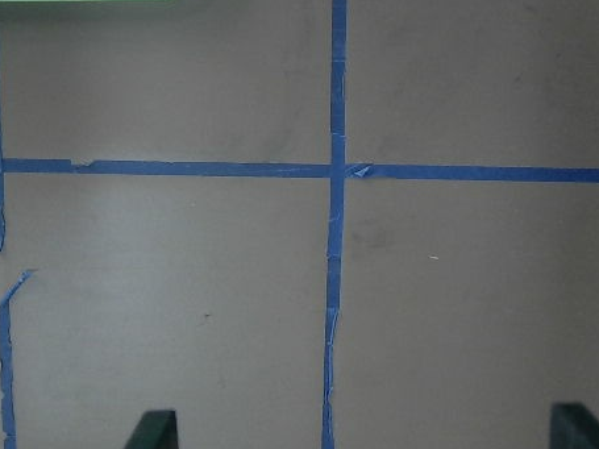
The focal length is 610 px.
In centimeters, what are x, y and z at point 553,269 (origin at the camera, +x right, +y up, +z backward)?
(18.4, -3.2, -44.0)

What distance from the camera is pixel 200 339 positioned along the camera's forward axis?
45.9 centimetres

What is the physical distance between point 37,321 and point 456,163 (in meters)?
0.328

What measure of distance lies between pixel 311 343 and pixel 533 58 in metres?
0.257

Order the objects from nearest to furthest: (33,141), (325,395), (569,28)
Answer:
(569,28)
(33,141)
(325,395)

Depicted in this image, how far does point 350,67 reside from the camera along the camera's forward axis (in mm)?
418

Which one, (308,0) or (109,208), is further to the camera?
(109,208)

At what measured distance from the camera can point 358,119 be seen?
1.393ft

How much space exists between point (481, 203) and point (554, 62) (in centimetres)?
10.9

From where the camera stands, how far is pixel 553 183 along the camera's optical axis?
428 millimetres

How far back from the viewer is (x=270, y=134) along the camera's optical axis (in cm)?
42.9

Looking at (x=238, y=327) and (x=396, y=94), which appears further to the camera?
(x=238, y=327)

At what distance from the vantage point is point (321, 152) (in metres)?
0.430

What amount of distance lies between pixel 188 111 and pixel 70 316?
0.580ft

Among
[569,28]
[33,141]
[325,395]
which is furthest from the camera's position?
[325,395]

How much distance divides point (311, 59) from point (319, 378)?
0.764ft

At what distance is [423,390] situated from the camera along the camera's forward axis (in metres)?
0.461

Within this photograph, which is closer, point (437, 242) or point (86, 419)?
point (437, 242)

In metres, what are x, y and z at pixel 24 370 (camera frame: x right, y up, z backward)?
(-0.207, -0.110, -0.469)

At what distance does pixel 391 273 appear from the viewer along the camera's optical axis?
444 millimetres

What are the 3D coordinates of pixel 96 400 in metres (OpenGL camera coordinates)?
(-0.153, -0.133, -0.471)

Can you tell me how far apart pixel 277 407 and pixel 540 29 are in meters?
0.331

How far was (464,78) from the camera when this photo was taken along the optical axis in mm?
417
